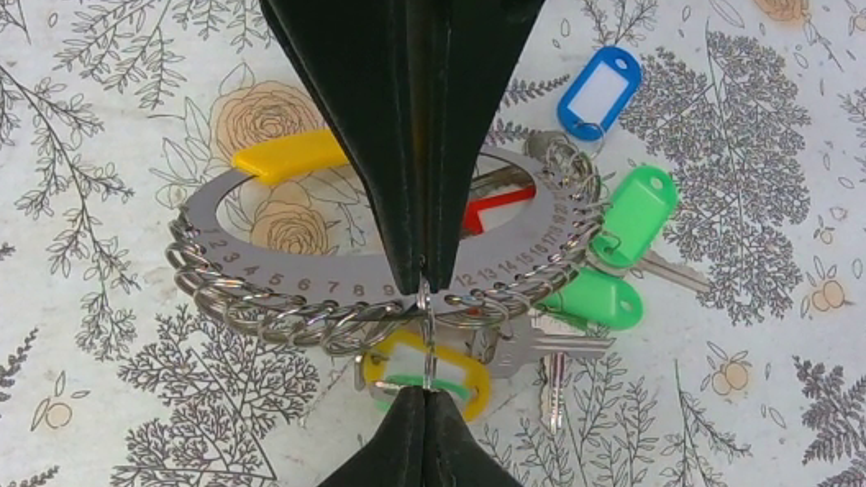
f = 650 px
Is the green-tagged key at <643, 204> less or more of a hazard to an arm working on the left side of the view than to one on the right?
Less.
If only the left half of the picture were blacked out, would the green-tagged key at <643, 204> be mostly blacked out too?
No.
